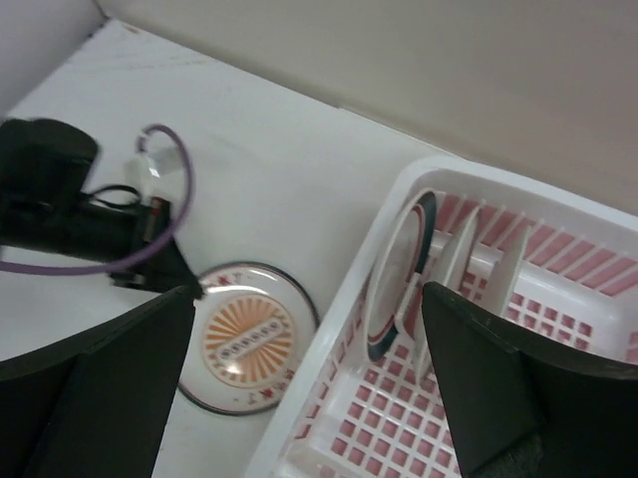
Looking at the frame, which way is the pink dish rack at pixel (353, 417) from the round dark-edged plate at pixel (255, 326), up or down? down
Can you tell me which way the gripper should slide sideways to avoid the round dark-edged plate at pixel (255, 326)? right
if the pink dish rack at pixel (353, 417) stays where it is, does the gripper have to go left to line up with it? no
